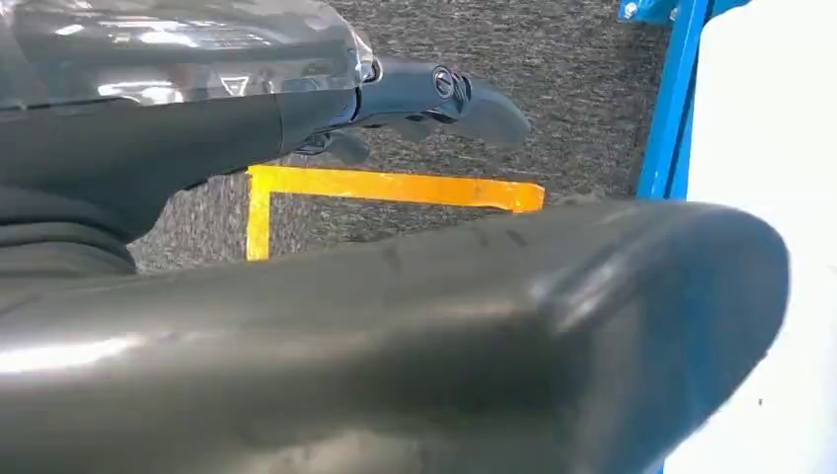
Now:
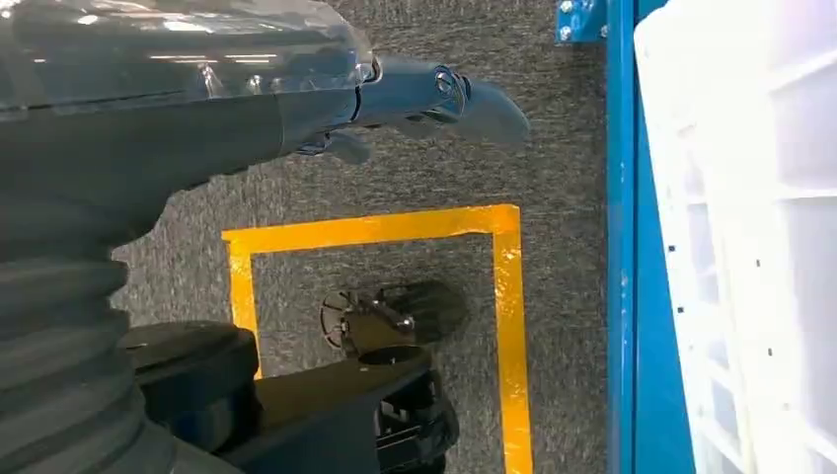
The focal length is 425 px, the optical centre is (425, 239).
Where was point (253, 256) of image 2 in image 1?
[272, 194]
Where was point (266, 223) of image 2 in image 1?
[288, 163]
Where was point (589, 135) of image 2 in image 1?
[633, 125]
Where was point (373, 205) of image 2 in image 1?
[397, 163]
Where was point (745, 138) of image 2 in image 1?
[793, 180]
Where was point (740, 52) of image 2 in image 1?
[815, 82]
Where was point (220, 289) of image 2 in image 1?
[238, 221]
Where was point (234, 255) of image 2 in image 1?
[254, 190]
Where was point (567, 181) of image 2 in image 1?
[599, 169]
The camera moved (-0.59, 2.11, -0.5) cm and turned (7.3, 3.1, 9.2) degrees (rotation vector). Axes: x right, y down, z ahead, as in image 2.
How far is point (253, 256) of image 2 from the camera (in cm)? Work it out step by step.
Same point in image 1: (272, 194)
Lens distortion: small
Corrected for the turn = (272, 194) rotated by (-7.3, -3.1, -9.2) degrees = (245, 275)
Parallax in y = 275 - 256 = 19 px
Pixels from centre = 275 - 239 = 36 px
Depth = (focal length * move down - pixels from centre * move ahead) / parallax = (425 * 2.11 - 36 * (-0.5)) / 19 = (896.75 - (-18)) / 19 = 914.75 / 19 = 48.1 cm
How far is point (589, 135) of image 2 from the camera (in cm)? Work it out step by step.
Same point in image 1: (633, 125)
Lens distortion: small
Corrected for the turn = (633, 125) rotated by (-7.3, -3.1, -9.2) degrees = (584, 155)
Parallax in y = 155 - 135 = 20 px
Pixels from centre = 155 - 239 = -84 px
Depth = (focal length * move down - pixels from centre * move ahead) / parallax = (425 * 2.11 - (-84) * (-0.5)) / 20 = (896.75 - 42) / 20 = 854.75 / 20 = 42.7 cm
